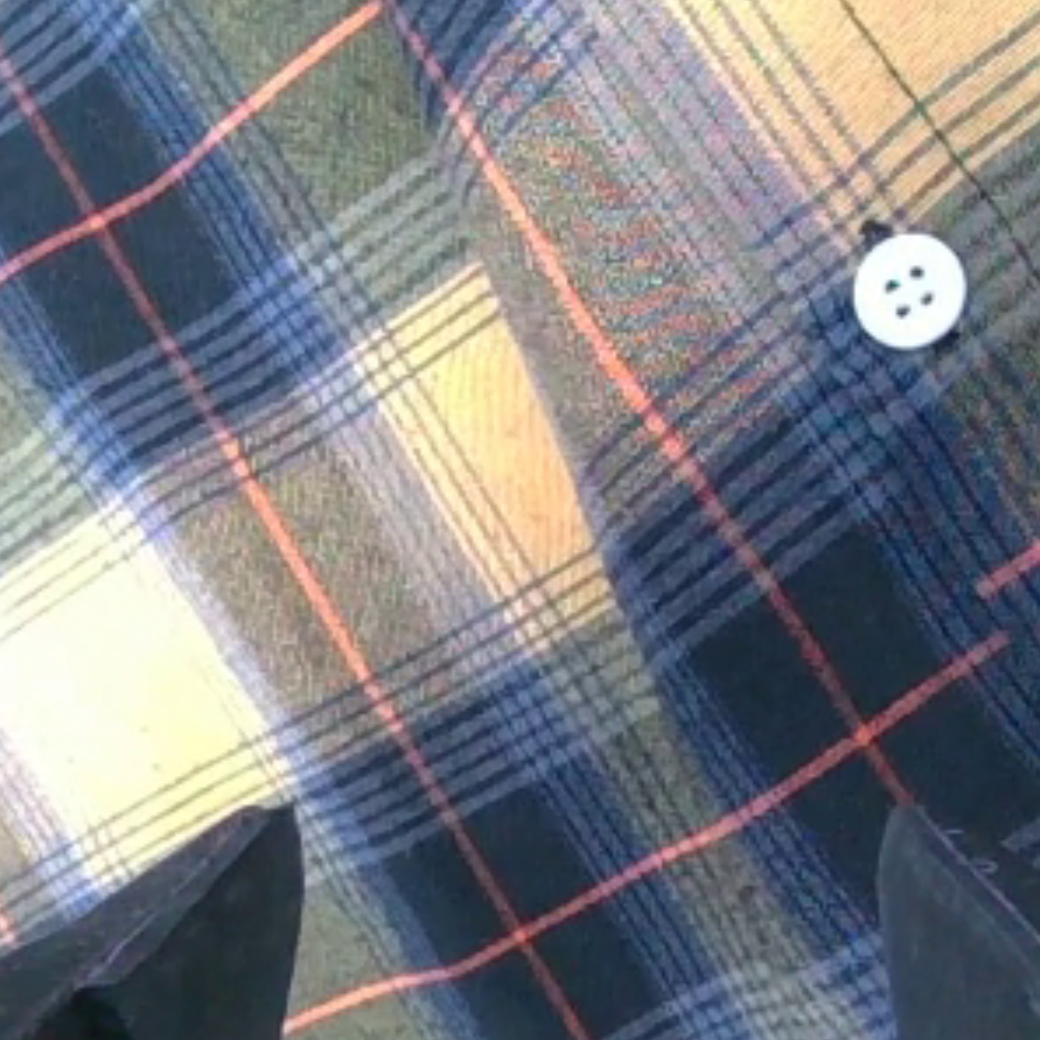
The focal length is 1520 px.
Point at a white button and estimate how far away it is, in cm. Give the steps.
Pixel: (908, 281)
Edge pixels: (910, 232), (910, 348)
Size in pixels = 348 - 232 = 116 px
True size: about 1.3 cm
Distance = focal length * true size / size in pixels = 1520 * 1.3 / 116 = 17.0 cm
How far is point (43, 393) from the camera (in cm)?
24.9
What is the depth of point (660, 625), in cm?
19.5
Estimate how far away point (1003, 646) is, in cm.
17.6
